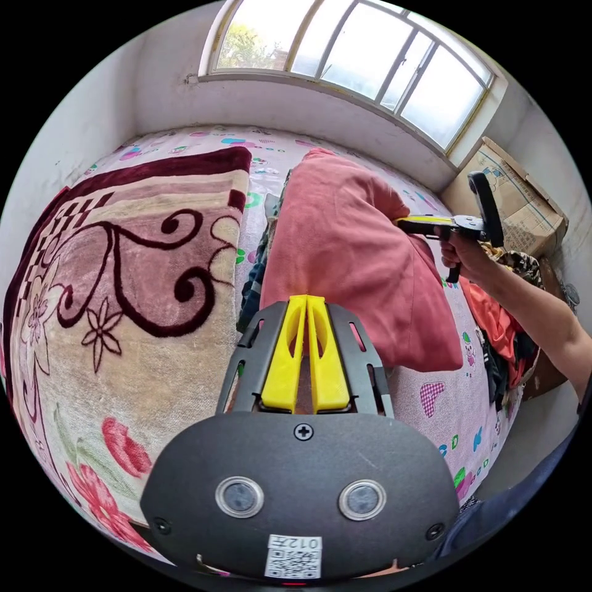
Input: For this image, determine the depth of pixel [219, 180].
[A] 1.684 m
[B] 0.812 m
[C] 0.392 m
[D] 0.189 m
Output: [C] 0.392 m
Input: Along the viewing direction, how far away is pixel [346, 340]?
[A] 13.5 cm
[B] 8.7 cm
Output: [B] 8.7 cm
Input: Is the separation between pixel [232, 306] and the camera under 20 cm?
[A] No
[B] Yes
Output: [A] No
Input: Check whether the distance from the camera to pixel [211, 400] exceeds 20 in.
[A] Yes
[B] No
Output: [B] No
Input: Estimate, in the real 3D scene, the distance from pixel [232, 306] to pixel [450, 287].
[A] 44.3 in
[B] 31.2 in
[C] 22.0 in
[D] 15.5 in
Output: [B] 31.2 in
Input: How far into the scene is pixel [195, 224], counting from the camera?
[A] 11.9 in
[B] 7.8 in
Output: [A] 11.9 in
